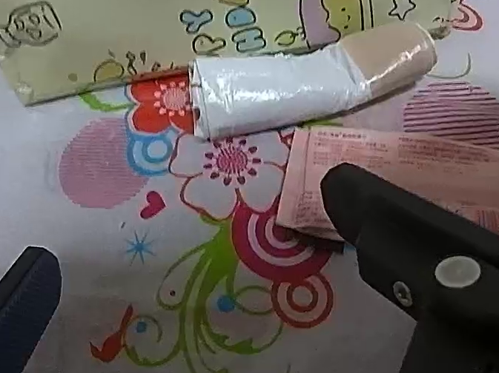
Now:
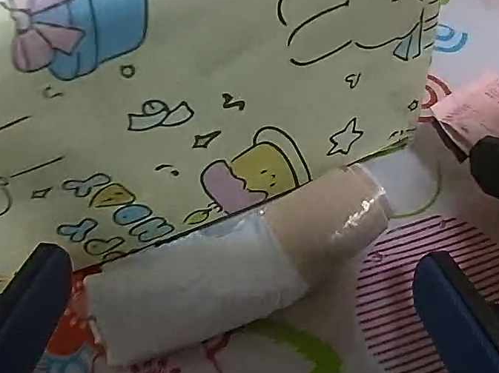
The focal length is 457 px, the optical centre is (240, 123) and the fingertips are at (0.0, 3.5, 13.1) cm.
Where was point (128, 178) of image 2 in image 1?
out of view
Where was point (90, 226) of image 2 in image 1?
[206, 19]
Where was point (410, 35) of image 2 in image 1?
out of view
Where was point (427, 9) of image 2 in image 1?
out of view
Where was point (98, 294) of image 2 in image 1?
[203, 70]
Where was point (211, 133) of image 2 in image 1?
out of view
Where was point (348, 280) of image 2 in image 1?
[397, 107]
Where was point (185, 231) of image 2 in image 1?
[273, 51]
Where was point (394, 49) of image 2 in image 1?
out of view
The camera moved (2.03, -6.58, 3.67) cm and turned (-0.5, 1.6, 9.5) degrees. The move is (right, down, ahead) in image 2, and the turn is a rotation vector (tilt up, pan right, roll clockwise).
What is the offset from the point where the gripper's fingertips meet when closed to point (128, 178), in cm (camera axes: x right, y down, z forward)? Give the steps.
In image 1: out of view, so can't triangulate
Depth ≈ 11.7 cm
Right of the camera = (x - centre x) · depth / focal length = (128 - 240) · 11.7 / 457 = -2.9 cm
Down from the camera = (y - centre y) · depth / focal length = (178 - 123) · 11.7 / 457 = 1.4 cm
From the fingertips = (right, down, depth) - fingertips = (-2.9, 1.4, 11.7) - (0.0, 3.5, 13.1) = (-2.9, -2.1, -1.4) cm
Between the fingers? no
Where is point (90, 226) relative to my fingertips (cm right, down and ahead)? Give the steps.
In image 1: (206, 19)
Lens distortion: large, but it has little effect on this depth
Corrected for the turn = (206, 19) rotated by (0.5, -1.6, -9.5) degrees = (176, 23)
Shift in y = 23 - 226 = -203 px
Pixels from centre = 23 - 123 = -100 px
Depth = (focal length · move down - pixels from centre · move ahead) / shift = (457 · (-6.58) - (-100) · 3.67) / (-203) = (-3007.06 - (-367)) / (-203) = -2640.06 / (-203) = 13.0 cm
Right of the camera ≈ -4.5 cm
Down from the camera ≈ 3.1 cm
From the fingertips = (right, down, depth) - fingertips = (-4.5, 3.1, 13.0) - (0.0, 3.5, 13.1) = (-4.5, -0.4, -0.1) cm
Between the fingers? maybe
